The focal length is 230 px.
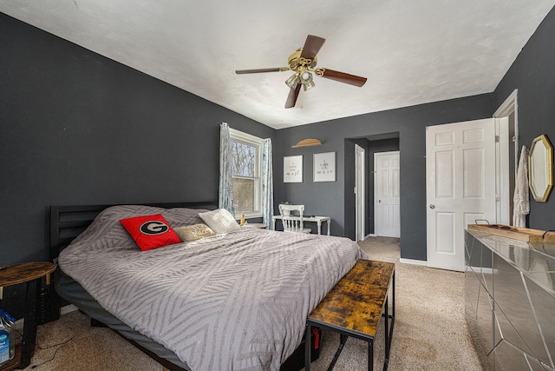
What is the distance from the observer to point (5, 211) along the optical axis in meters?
1.93

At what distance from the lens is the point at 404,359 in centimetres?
163

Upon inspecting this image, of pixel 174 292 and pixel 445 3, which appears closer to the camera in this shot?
pixel 174 292

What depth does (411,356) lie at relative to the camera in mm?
1659

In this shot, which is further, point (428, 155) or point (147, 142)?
point (428, 155)

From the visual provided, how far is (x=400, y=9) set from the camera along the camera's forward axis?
1.86 meters

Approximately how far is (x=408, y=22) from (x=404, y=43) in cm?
32

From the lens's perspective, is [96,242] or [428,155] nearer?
[96,242]

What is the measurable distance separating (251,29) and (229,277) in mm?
2064

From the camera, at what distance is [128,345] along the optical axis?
5.84 ft

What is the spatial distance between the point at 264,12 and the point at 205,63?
1.07 meters

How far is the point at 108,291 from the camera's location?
4.73 ft

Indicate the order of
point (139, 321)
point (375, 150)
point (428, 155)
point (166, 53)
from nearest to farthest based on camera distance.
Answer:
point (139, 321)
point (166, 53)
point (428, 155)
point (375, 150)

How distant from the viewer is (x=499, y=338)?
1149mm

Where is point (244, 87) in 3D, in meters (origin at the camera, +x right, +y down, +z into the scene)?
(-0.47, -1.37, 3.25)

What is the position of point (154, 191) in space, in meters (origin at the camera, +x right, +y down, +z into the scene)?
(-1.58, 0.08, 3.00)

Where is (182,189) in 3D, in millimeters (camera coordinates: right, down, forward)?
(-1366, 62, 3354)

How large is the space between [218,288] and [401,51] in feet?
9.13

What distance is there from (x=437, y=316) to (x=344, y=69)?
2.74 meters

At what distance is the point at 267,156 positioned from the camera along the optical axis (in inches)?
191

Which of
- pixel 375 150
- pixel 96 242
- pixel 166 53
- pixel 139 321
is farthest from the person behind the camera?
pixel 375 150

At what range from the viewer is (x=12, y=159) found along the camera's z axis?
1962 millimetres

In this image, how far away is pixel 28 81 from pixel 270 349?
9.56 feet
